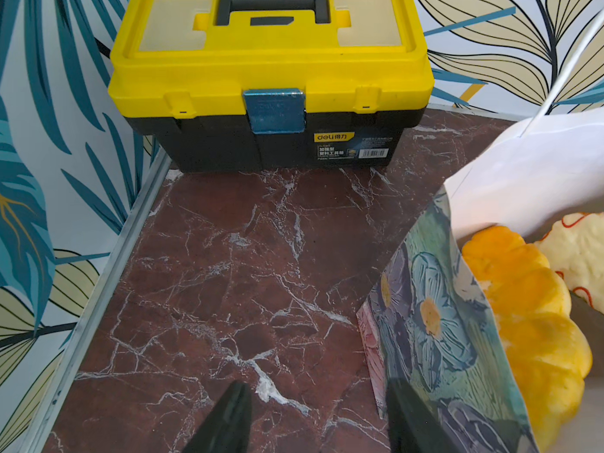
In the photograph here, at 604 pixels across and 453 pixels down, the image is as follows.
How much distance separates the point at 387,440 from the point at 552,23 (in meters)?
0.558

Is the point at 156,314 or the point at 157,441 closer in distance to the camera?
the point at 157,441

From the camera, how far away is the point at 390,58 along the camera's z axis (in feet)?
0.976

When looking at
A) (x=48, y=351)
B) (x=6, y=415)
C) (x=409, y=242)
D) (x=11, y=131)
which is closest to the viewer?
(x=409, y=242)

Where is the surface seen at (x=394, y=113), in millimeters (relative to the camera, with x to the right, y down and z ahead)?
(110, -125, 338)

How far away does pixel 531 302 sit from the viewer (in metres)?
0.163

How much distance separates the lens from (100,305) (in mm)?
404

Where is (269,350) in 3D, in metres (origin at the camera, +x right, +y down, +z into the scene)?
(-0.039, 0.142, 0.359)

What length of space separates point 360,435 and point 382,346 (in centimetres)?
11.7

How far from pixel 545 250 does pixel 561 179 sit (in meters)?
0.067

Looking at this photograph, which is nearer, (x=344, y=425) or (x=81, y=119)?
(x=344, y=425)

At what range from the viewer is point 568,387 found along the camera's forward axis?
0.128 m

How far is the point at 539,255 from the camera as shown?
0.191 meters

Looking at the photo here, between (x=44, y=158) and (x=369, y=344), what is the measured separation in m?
0.421

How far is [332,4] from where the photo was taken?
0.340m

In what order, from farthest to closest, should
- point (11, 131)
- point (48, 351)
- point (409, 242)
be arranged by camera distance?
point (48, 351) > point (11, 131) > point (409, 242)

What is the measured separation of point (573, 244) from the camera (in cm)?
21.0

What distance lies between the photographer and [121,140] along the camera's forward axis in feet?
1.512

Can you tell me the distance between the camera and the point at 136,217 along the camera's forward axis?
478mm

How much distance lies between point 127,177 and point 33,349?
0.803 feet

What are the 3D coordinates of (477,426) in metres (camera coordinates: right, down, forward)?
(0.079, 0.084, 0.126)

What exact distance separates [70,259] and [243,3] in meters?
0.378
